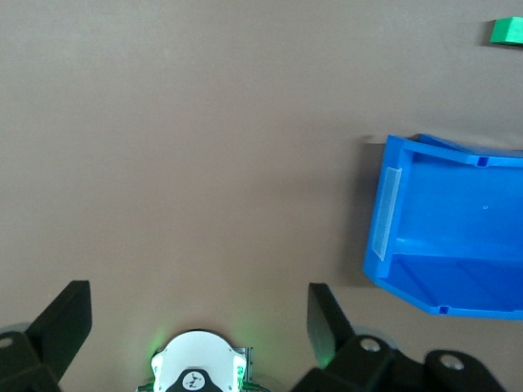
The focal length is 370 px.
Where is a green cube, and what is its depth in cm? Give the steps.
Position in the image: (509, 30)
Opposite edges: (507, 17), (507, 44)
Span in pixels = 44 − 17 = 27 px
Actual span ≈ 3.9 cm
Distance from the camera = focal length × actual span ÷ span in pixels = 370 × 3.9 ÷ 27 = 53.4 cm
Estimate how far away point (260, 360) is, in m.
0.74
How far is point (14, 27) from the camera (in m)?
0.58
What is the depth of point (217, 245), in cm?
67.3
